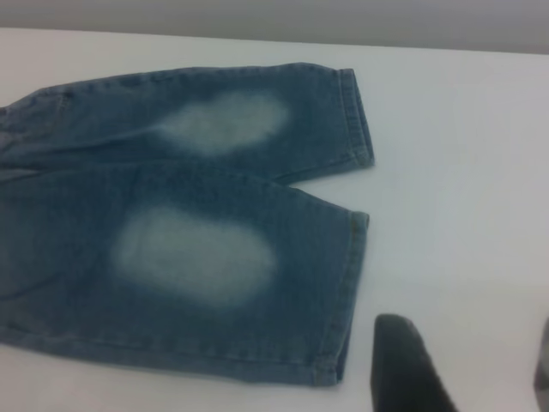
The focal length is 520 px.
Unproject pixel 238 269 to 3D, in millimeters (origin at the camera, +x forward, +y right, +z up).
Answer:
(489, -29, -55)

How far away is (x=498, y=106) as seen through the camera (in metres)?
0.609

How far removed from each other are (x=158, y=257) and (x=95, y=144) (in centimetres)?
18.9

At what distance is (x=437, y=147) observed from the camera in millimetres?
576

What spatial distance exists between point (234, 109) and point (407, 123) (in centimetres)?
20.6

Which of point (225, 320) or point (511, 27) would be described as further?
point (511, 27)

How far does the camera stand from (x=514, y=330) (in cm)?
43.9

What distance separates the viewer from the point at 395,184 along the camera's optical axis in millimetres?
547

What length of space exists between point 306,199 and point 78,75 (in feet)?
1.247

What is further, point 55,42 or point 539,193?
point 55,42

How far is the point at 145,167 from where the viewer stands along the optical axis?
1.910ft

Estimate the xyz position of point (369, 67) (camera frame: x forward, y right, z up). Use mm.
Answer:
(671, 127, 184)

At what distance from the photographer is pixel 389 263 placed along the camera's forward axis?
488 mm

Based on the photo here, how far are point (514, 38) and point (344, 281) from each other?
18.65 inches

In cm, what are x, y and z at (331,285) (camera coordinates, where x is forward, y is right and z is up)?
(47.4, 5.6, -6.8)

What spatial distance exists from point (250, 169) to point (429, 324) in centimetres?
24.5

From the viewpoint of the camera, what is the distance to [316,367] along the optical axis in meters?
0.426

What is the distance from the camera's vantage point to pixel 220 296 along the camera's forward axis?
471 millimetres

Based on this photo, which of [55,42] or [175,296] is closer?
[175,296]

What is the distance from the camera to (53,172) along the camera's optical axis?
587 millimetres

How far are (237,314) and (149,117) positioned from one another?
0.297 m
